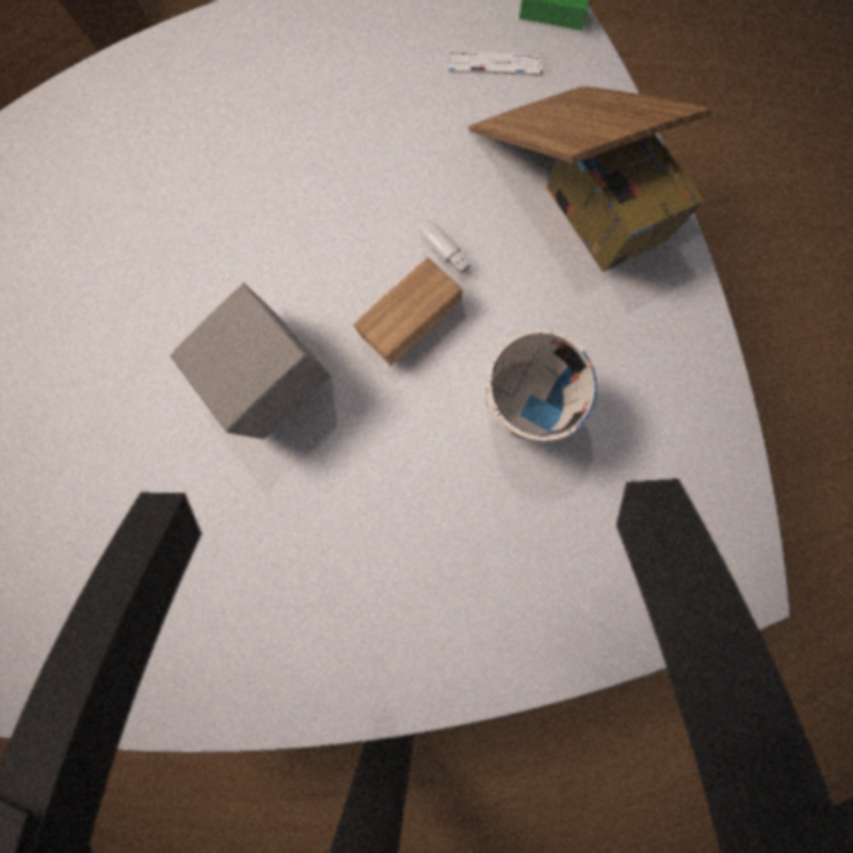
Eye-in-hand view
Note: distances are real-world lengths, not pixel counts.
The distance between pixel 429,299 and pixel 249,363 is 111 mm.
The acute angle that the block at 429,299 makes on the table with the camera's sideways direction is 44°.
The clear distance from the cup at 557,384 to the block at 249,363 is 95 mm.
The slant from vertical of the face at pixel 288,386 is 1°.
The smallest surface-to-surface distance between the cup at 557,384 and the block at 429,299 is 47 mm.
